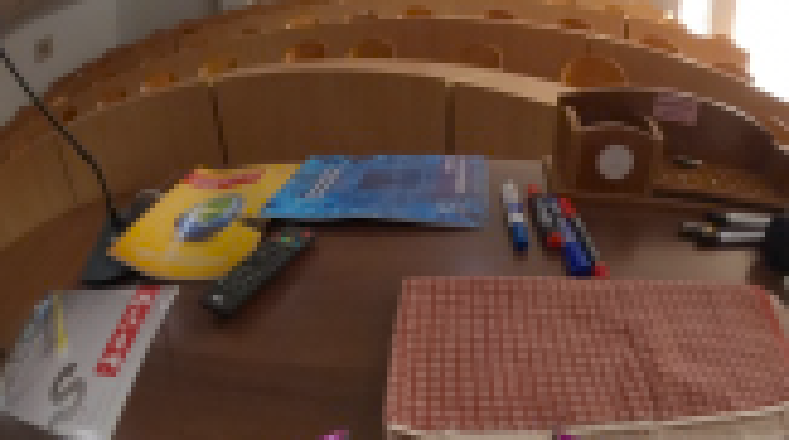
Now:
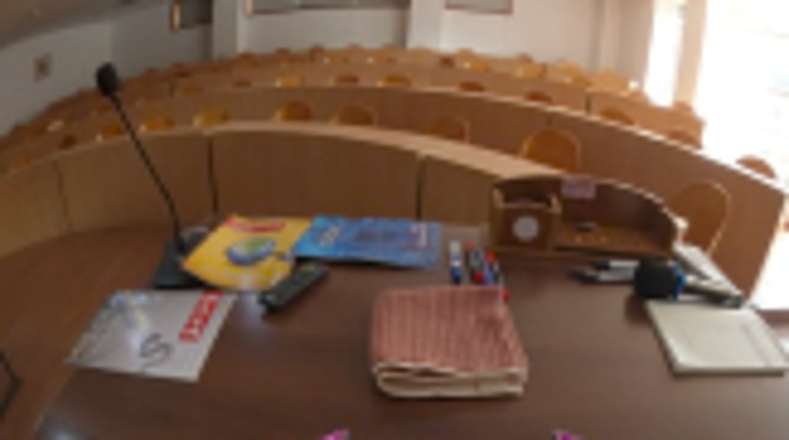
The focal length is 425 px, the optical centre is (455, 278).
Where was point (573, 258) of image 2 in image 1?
[675, 207]
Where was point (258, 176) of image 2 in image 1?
[268, 122]
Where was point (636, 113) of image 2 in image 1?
[678, 41]
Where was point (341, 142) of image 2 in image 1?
[356, 76]
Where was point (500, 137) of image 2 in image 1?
[536, 66]
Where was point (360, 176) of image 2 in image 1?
[380, 112]
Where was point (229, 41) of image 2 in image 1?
out of view
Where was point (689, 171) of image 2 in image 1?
[745, 105]
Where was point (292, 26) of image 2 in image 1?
out of view
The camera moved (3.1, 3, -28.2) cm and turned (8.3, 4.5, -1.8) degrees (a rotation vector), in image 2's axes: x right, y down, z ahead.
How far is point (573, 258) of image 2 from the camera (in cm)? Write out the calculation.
In image 1: (675, 207)
Lens distortion: too large to triangulate
Estimated depth ≈ 84.0 cm
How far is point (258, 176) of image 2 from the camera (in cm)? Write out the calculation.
In image 1: (268, 122)
Lens distortion: too large to triangulate
Estimated depth ≈ 257.6 cm
